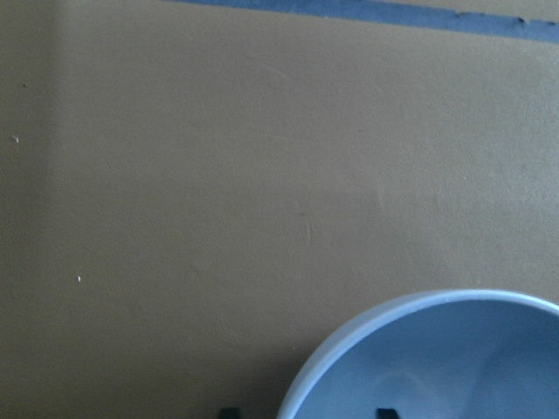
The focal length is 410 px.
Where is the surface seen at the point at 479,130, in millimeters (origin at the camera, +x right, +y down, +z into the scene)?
(91, -37, 185)

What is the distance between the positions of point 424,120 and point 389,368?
11.0 centimetres

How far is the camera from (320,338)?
0.18 m

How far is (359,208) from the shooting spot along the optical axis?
181 millimetres

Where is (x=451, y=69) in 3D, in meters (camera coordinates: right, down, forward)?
(0.078, -0.065, 0.184)

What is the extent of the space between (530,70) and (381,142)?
79 mm

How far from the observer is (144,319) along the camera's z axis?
173 mm

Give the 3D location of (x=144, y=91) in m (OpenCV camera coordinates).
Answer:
(-0.058, -0.052, 0.174)

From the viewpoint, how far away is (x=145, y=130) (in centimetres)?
17.4

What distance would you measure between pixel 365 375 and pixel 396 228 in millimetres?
65

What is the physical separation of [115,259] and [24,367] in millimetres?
58

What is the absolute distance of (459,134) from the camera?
184 millimetres

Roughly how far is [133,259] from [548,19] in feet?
0.72

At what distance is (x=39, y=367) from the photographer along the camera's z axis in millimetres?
170

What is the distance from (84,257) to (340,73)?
13.6 cm

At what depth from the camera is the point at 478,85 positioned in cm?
18.5

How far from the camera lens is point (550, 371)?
17.9cm

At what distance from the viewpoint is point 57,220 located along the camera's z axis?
0.560ft
